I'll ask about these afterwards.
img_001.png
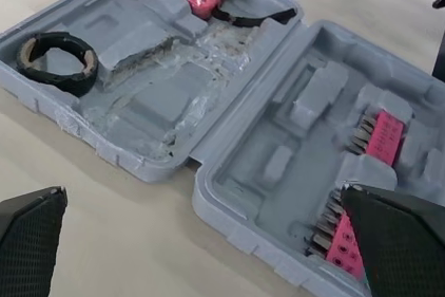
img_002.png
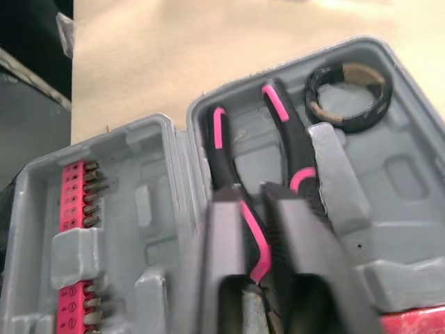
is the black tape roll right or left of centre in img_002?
Right
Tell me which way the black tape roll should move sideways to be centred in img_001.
Right
